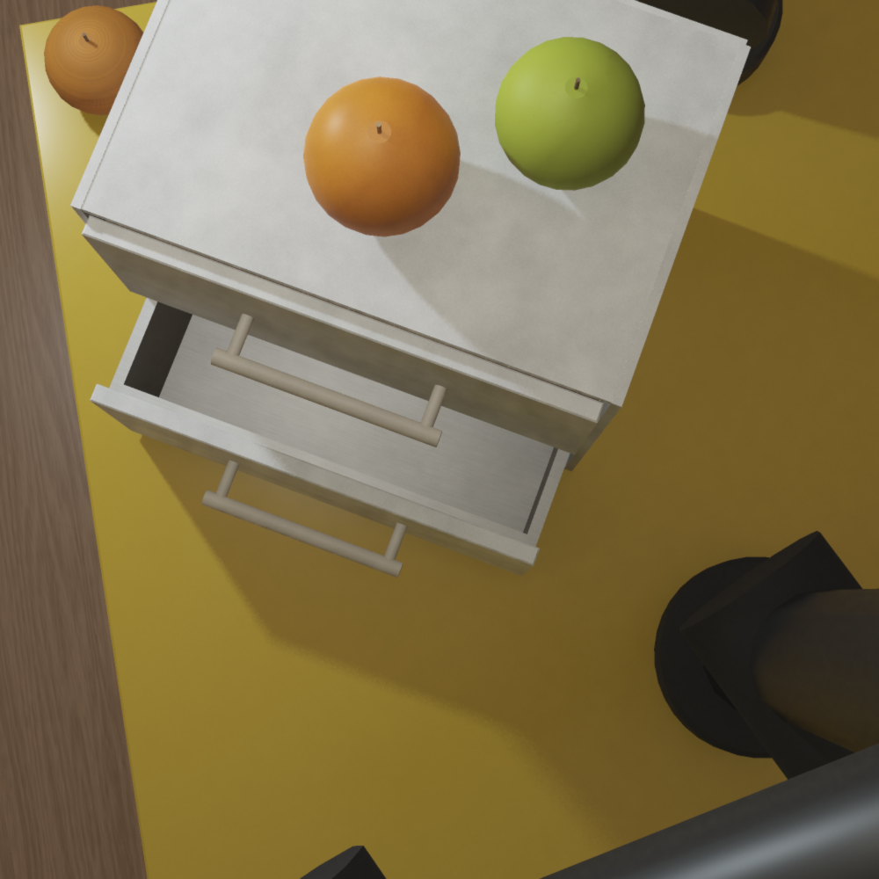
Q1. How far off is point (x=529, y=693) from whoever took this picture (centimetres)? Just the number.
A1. 104.3

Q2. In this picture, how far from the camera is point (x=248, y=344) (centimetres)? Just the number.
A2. 107.1

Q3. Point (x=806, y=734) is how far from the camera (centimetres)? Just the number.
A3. 84.5

